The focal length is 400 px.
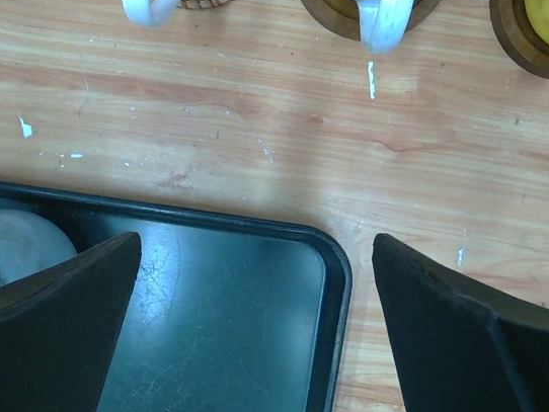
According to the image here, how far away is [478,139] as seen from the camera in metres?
0.278

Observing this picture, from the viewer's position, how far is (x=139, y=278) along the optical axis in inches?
11.47

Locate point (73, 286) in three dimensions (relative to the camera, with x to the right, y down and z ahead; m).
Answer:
(-0.052, 0.021, 0.101)

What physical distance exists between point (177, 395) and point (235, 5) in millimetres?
289

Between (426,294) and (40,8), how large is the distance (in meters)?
0.315

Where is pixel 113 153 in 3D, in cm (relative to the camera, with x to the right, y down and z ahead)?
(-11.7, -3.8, 28.4)

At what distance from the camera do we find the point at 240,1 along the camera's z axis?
0.888 ft

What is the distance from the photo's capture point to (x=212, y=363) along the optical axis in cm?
29.7

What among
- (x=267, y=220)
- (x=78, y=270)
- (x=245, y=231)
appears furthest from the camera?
(x=245, y=231)

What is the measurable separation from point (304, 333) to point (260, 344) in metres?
0.033

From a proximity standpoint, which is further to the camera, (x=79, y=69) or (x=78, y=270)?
(x=79, y=69)

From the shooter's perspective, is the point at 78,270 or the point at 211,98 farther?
the point at 211,98

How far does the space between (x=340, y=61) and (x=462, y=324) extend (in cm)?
23.0

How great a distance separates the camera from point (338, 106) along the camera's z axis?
278 mm

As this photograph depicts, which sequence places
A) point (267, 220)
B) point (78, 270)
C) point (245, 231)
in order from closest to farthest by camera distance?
point (78, 270), point (267, 220), point (245, 231)

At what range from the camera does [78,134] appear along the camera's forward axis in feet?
0.927

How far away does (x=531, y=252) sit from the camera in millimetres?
286

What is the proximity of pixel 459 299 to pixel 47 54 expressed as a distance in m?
0.308

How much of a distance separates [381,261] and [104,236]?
8.66 inches

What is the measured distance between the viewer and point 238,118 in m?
0.280

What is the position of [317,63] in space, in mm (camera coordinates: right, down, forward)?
(30, -101, 275)

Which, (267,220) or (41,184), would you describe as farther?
(41,184)

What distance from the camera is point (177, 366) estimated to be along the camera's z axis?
0.977ft
